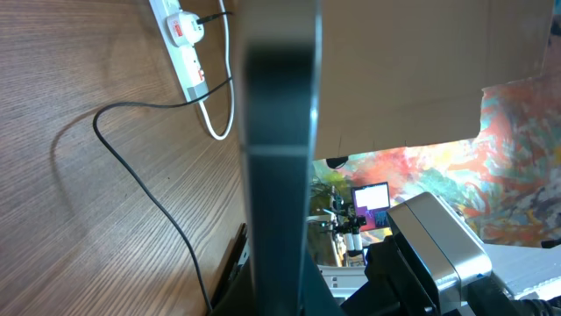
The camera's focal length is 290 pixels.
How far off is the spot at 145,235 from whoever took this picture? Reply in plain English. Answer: The spot at 145,235 sits 391 millimeters from the camera.
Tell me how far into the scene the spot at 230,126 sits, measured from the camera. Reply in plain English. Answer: The depth of the spot at 230,126 is 695 millimeters.
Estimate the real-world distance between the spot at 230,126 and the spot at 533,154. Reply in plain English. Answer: The distance of the spot at 230,126 from the spot at 533,154 is about 2810 millimeters.
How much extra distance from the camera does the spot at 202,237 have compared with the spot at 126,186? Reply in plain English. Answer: The extra depth of the spot at 202,237 over the spot at 126,186 is 150 millimeters.
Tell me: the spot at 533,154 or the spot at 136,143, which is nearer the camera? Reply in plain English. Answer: Between the spot at 533,154 and the spot at 136,143, the one closer to the camera is the spot at 136,143.
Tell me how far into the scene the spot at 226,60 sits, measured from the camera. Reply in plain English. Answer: The camera is separated from the spot at 226,60 by 724 millimeters.
